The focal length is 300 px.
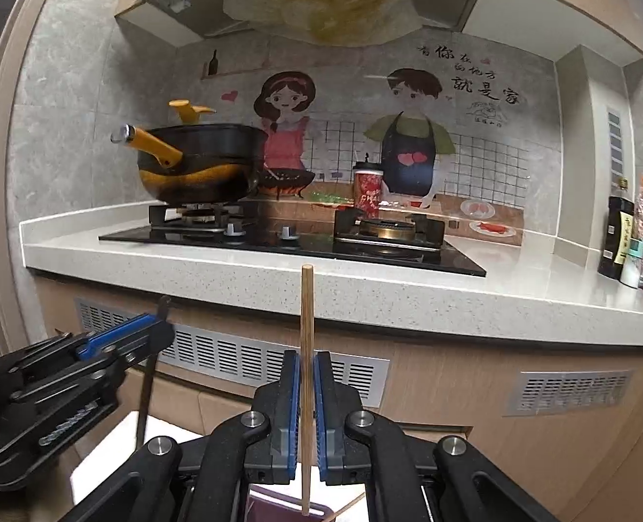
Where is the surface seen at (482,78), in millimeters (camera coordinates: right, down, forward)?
(507, -576, 715)

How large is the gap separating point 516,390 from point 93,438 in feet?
3.27

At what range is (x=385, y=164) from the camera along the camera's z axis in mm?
841

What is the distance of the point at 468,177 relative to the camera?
0.80 metres

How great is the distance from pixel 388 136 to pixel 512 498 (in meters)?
0.90

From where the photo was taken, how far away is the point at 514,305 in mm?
287

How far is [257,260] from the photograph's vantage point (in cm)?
36.7

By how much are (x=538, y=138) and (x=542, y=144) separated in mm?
21

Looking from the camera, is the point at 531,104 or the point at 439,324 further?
the point at 531,104

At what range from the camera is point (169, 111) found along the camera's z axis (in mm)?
916

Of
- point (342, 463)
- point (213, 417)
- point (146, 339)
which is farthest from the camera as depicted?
point (213, 417)

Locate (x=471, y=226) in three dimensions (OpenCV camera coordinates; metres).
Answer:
(0.450, -0.109, 0.820)

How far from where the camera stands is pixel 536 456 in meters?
0.34

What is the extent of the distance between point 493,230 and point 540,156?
1.018 feet

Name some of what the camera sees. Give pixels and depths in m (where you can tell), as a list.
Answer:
- kitchen counter (357, 287): 0.319 m
- wooden chopstick (306, 341)
- gas stove (293, 238): 0.481 m
- red cup (367, 194): 0.792 m
- table (113, 458): 0.333 m

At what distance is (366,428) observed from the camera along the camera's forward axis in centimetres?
7.3

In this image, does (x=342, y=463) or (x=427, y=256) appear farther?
(x=427, y=256)

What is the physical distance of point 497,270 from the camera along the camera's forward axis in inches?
16.35
